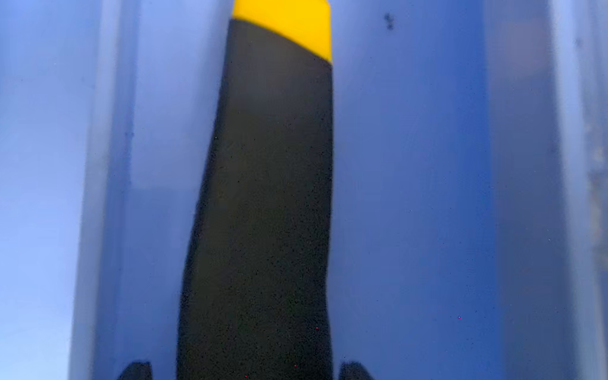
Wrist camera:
### which is deeper the surface at 47,211 or the surface at 352,37
Answer in a sentence.
As for the surface at 47,211 and the surface at 352,37, the farther away is the surface at 47,211.

### Please report the distance between the lens and the surface at 167,374. Answer in a sentence.
The depth of the surface at 167,374 is 4.1 in.

### Of the surface at 379,73 and the surface at 153,243, which has the smaller depth? Answer in a sentence.
For the surface at 379,73 versus the surface at 153,243, closer to the camera is the surface at 153,243.

### Distance of the surface at 379,73 relative to the surface at 117,101? Answer in a sentence.
The real-world distance between the surface at 117,101 and the surface at 379,73 is approximately 3.1 in.

### Report the depth value at the surface at 493,60. Answer in a sentence.
Looking through the camera, the surface at 493,60 is about 3.7 in away.

### How far away from the viewer does the surface at 117,101 sit? Answer in a sentence.
The depth of the surface at 117,101 is 3.5 in.

